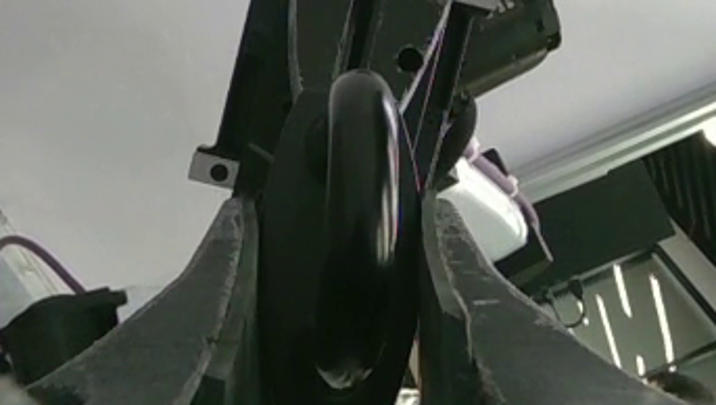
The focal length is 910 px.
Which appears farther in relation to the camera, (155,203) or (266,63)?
(155,203)

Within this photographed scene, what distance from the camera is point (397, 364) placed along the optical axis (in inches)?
4.89

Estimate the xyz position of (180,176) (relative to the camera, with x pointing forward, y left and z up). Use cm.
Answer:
(90.6, 17.7, 2.8)

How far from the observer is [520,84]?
3.079 feet

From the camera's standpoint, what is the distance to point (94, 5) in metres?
0.78

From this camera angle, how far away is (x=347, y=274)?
0.12 m

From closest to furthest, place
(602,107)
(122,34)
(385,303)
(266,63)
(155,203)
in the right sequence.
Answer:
(385,303) < (266,63) < (122,34) < (155,203) < (602,107)

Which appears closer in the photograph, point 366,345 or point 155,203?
point 366,345

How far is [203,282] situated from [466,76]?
0.29 meters

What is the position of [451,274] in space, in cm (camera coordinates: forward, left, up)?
(10.6, -1.1, -0.8)

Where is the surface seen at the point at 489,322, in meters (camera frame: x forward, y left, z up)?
(0.092, -0.013, -0.012)

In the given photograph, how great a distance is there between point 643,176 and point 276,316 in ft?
3.64

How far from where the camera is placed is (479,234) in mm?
568

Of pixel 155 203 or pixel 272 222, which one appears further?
pixel 155 203

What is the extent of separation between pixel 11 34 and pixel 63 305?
1.032 ft

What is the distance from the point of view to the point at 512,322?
9.2 cm

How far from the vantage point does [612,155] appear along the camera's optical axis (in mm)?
998

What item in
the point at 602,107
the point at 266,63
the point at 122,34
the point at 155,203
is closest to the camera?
the point at 266,63

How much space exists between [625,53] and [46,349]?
655 mm

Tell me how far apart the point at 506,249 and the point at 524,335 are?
522mm

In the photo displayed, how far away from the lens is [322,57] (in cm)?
26.6

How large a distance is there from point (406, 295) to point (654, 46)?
0.90 m

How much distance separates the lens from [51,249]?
0.92m
